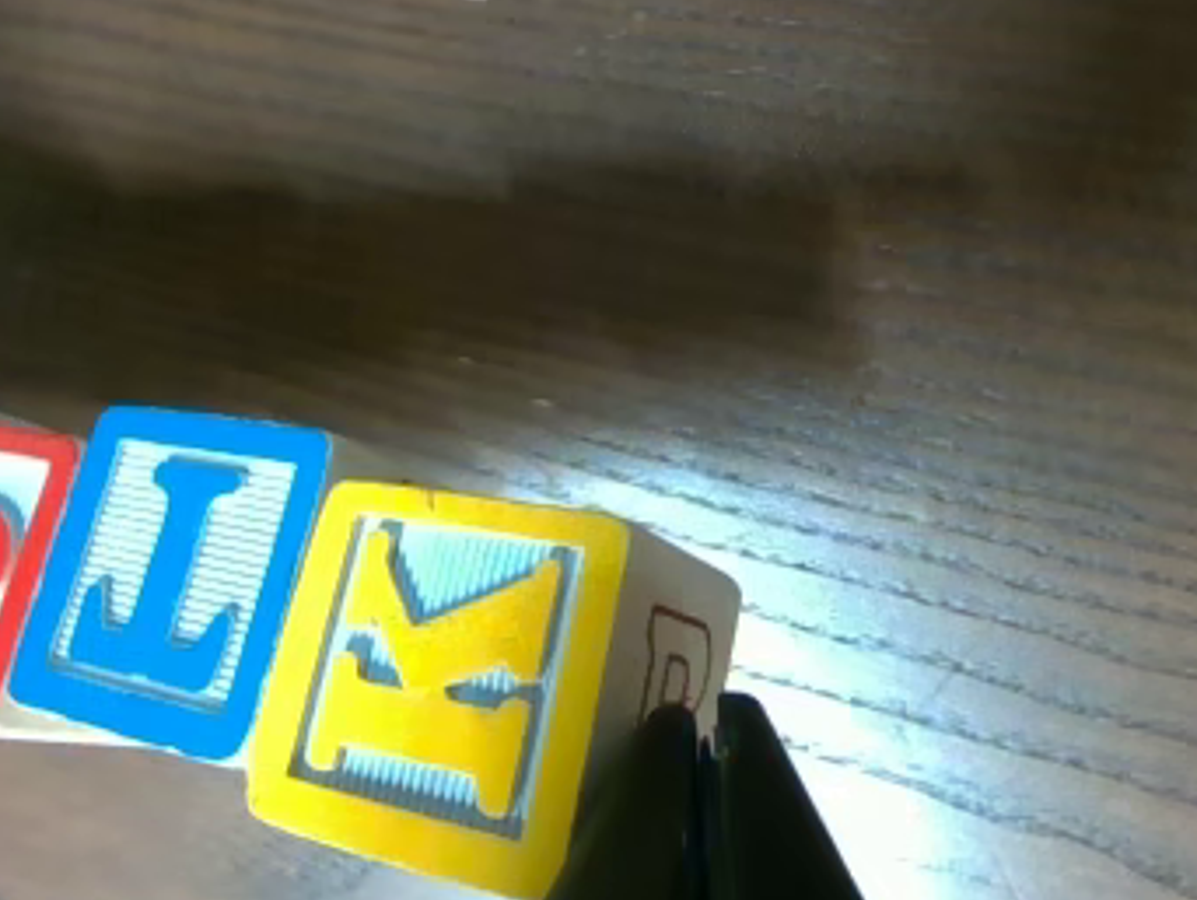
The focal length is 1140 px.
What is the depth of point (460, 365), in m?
0.17
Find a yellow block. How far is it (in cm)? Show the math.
Location: (439, 677)
Edge pixels: (392, 862), (482, 499)
Size in pixels = sqrt((482 - 392)^2 + (862 - 499)^2) = 374 px
Real size ≈ 2.8 cm
Distance from the camera = focal length * real size / size in pixels = 1140 * 2.8 / 374 = 8.5 cm
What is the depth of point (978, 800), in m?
0.16
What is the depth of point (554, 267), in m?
0.16
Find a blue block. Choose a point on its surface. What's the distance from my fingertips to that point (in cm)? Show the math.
Where the fingertips would meet: pixel (669, 798), depth ≈ 9.5 cm
Blue block: pixel (159, 614), depth ≈ 9.9 cm
Forward = object depth - fingertip depth = 9.9 - 9.5 = 0.4 cm
Right of the fingertips ≈ -4.5 cm
Down from the fingertips ≈ -1.4 cm
Total distance = sqrt(forward^2 + right^2 + down^2) = sqrt(0.4^2 + (-4.5)^2 + (-1.4)^2) = 4.7 cm
